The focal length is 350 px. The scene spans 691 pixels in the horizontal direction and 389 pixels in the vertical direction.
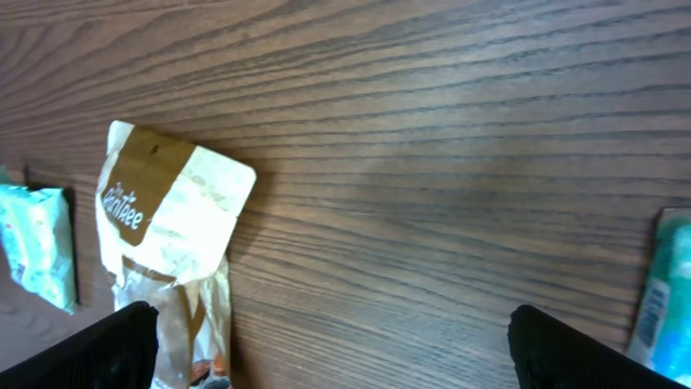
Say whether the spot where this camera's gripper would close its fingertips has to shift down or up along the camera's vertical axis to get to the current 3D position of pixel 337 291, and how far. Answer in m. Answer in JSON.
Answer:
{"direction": "down", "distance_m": 0.026}

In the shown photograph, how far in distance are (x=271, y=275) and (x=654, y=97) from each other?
0.220 metres

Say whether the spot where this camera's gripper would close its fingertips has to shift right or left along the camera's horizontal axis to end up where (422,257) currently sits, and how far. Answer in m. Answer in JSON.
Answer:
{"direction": "right", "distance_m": 0.044}

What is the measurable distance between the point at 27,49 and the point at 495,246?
388 mm

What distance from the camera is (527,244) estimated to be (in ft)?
0.558

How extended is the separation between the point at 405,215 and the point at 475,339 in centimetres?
7.8

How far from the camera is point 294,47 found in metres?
0.197

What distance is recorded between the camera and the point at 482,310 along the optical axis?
0.185 metres

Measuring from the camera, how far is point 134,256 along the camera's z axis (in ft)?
0.641

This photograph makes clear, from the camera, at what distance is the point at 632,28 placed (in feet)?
0.456

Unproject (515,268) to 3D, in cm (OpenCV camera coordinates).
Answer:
(8.7, 3.8, 17.4)

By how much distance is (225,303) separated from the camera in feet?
0.824

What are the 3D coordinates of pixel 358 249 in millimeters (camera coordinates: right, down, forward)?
(10, 33, 206)

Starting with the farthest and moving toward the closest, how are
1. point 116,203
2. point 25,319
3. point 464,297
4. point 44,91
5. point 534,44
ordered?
point 25,319 → point 44,91 → point 116,203 → point 464,297 → point 534,44

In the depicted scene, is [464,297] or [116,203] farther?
[116,203]

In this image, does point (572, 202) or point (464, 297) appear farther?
point (464, 297)

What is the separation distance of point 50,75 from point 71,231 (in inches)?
5.38

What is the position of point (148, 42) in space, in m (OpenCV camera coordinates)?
(-0.133, -0.103, 0.239)

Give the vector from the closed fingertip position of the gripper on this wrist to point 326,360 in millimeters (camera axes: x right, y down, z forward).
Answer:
(-10, 77, 137)

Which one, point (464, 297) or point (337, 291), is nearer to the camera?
point (464, 297)

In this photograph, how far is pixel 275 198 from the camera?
0.222 metres

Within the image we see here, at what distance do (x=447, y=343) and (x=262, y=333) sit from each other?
0.423ft

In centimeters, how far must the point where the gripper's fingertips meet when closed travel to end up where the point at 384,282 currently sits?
11.4

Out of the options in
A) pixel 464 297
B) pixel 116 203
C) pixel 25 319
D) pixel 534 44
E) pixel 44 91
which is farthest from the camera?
pixel 25 319

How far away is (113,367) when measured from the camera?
0.077 metres

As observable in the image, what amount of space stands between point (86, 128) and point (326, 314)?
24.3 cm

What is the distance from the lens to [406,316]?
0.666ft
